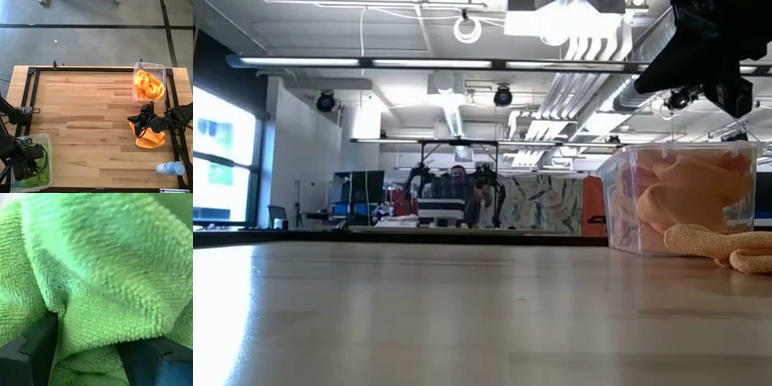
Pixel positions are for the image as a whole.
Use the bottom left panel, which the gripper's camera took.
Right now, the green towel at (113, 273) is 44 millimetres from the gripper tips.
